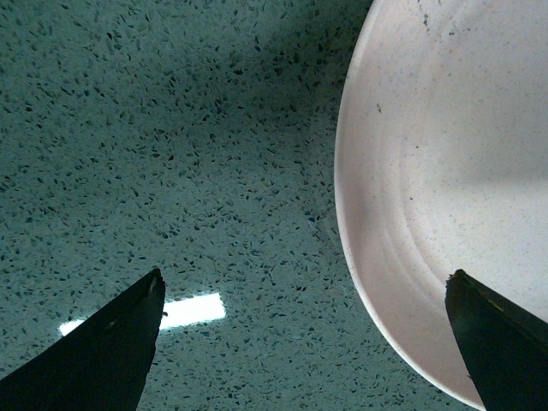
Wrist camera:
I need to know: is the point at x=170, y=304 nearer the camera than the point at x=300, y=31 is? Answer yes or no.
=> no
Roughly how far is the point at x=300, y=31 from the point at x=483, y=94 in the actual scene?
=> Approximately 7.4cm.
Can you tell how far the point at x=483, y=94 is from the camera?
=> Close to 13.0cm.
